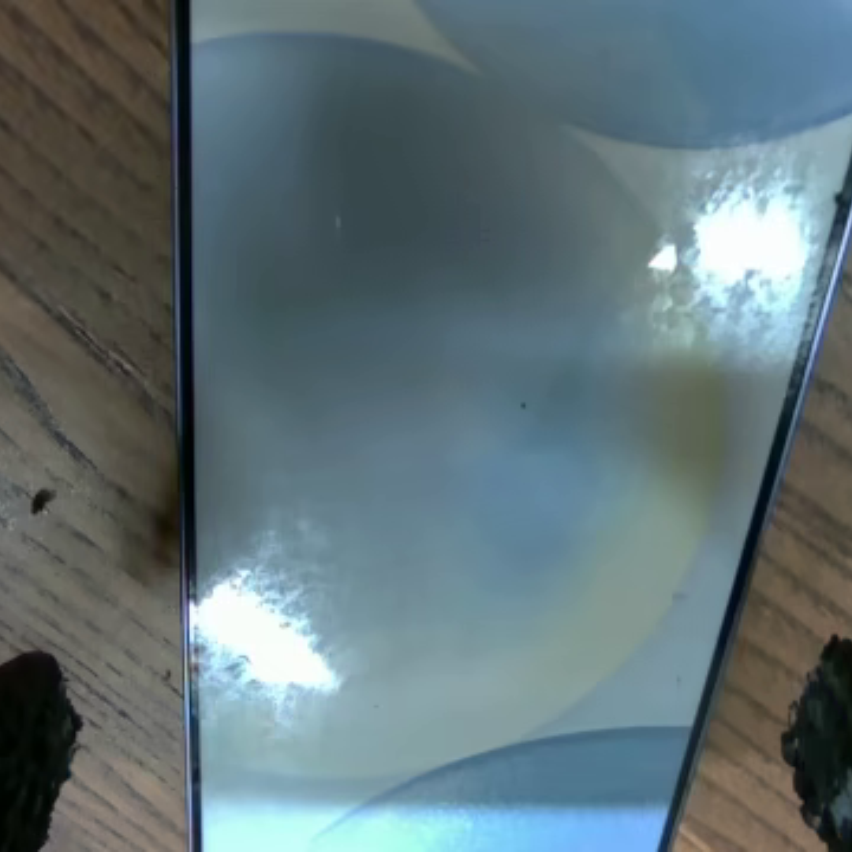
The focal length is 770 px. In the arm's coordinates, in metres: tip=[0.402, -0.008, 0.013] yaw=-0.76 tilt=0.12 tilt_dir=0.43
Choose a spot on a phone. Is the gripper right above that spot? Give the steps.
Phone: at (521, 190)
Going straight down, the gripper lands at: (436, 642)
Offset right in the image ≈ 0.009 m
Offset up in the image ≈ 0.060 m
Image right, in the arm's axes = (cos(yaw), sin(yaw)) = (cos(-0.76), sin(-0.76)) = (0.725, -0.689)
Image up, in the arm's axes = (-sin(yaw), cos(yaw)) = (0.689, 0.725)
Move = offset right * image right + offset up * image up = 0.009 * (0.725, -0.689) + 0.060 * (0.689, 0.725) = (0.048, 0.037) m
Target = tip + move = (0.402, -0.008) + (0.048, 0.037) = (0.450, 0.029) m
Length of the move = sqrt(0.048^2 + 0.037^2) = 0.061 m
Lined up (within 0.02 m)? 0.061 >= 0.02, so no
